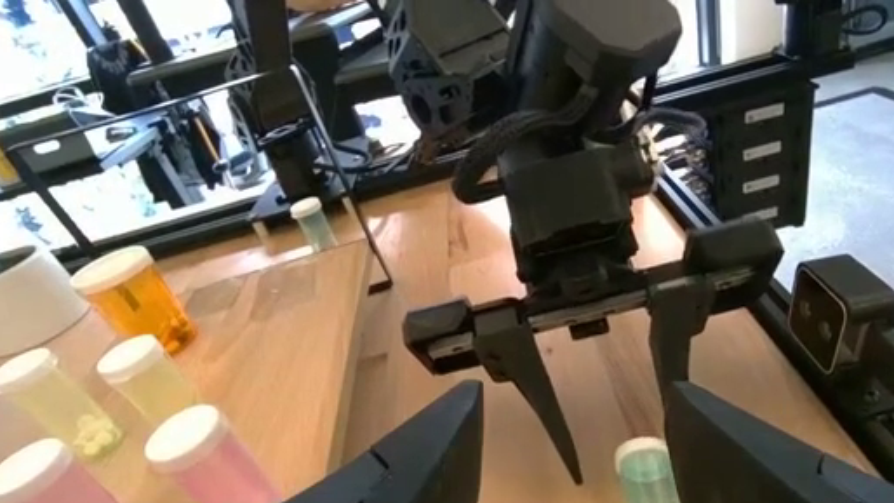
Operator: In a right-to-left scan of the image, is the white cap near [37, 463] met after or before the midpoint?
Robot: After.
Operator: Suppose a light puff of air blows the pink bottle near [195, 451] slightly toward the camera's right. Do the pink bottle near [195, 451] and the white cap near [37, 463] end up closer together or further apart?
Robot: Further apart.
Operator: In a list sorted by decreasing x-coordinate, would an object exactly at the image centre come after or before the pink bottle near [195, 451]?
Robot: Before.
